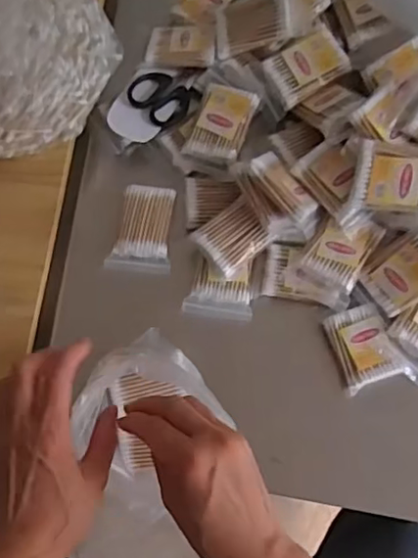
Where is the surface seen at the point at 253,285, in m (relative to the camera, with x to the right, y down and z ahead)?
(0.040, 0.010, 0.603)

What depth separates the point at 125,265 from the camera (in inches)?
23.47

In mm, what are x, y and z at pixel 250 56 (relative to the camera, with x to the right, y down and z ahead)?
(34, -214, 640)

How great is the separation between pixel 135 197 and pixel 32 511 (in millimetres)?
347

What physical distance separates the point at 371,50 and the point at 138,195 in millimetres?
258

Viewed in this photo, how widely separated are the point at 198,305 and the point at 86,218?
7.42 inches

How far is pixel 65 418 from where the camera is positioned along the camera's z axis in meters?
0.36

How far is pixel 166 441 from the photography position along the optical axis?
35.3 cm

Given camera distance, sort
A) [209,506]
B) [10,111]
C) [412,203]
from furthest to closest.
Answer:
[412,203] → [10,111] → [209,506]

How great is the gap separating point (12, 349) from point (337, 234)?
1.048 feet

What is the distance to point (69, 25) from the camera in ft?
1.74

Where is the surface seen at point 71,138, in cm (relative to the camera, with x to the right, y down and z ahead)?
(-13.4, -13.2, 57.9)

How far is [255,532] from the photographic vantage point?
13.41 inches

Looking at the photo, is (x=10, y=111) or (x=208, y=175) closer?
(x=10, y=111)

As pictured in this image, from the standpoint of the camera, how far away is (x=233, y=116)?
61.8 cm

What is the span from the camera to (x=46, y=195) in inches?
22.29

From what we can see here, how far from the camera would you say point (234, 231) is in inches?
23.25

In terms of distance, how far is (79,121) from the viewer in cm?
57.1

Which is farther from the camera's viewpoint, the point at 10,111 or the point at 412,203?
the point at 412,203

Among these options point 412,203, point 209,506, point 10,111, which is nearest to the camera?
point 209,506

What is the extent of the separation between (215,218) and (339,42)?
0.694 ft

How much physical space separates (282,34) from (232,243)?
20.7 cm
